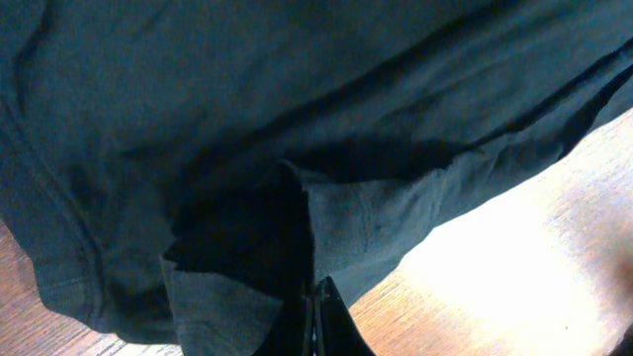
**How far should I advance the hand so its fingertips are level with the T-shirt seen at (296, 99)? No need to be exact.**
4 inches

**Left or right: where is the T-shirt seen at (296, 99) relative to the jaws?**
left

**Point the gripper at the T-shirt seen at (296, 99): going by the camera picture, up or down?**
up

